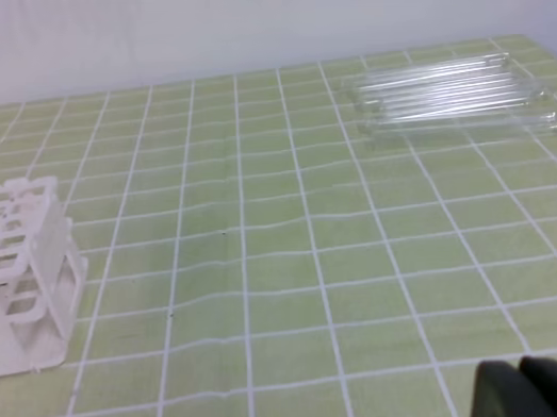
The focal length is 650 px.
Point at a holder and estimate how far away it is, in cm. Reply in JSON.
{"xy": [4, 277], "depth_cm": 31.3}
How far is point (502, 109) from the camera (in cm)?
57.4
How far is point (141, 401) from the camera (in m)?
0.33
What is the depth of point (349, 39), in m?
0.74
